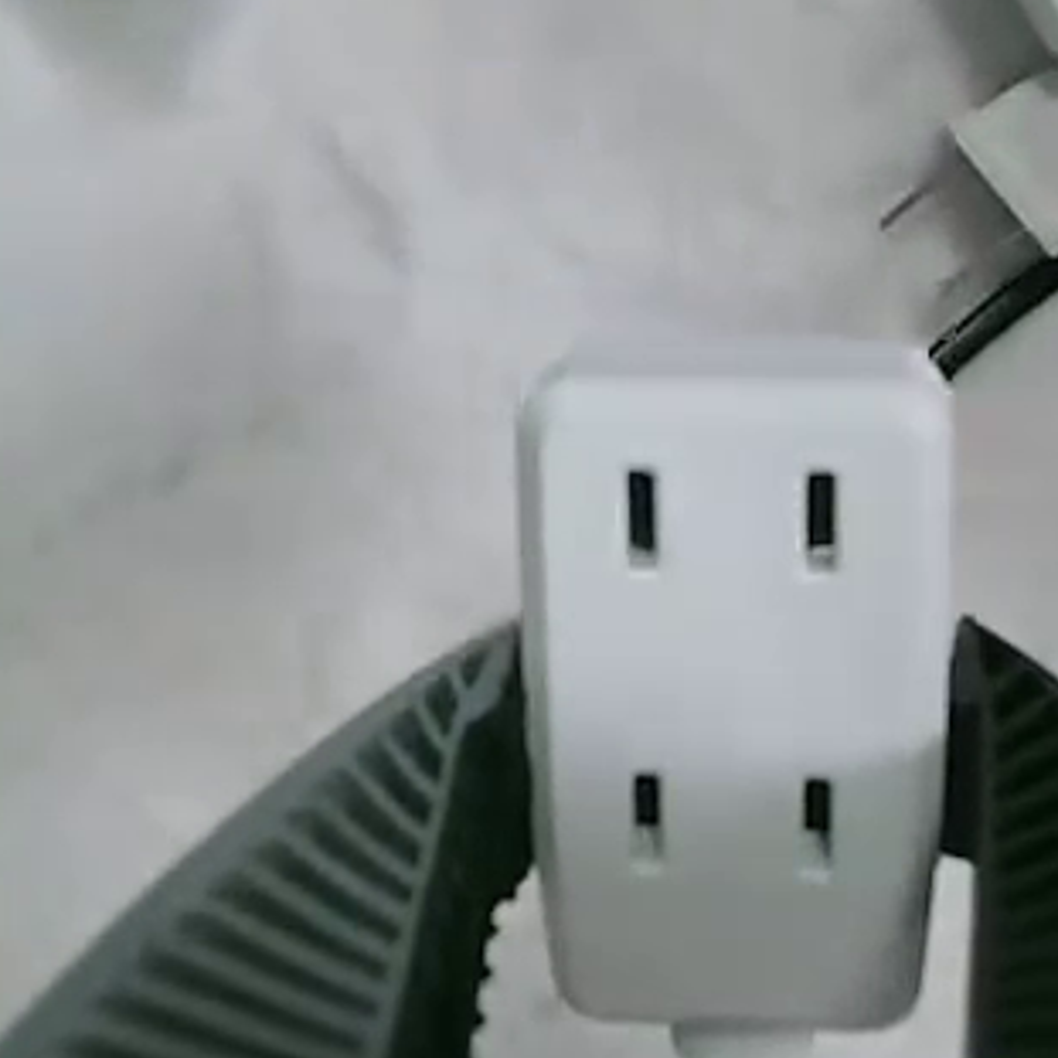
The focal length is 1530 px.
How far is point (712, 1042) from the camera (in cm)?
11.7
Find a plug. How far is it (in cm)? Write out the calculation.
Pixel: (733, 539)
Edges: (532, 709), (944, 709)
Apparent size = 944 - 532 = 412 px
True size ≈ 2.9 cm
Distance = focal length × true size / apparent size = 1530 × 2.9 / 412 = 10.8 cm
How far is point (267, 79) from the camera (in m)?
0.225
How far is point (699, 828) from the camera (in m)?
0.110
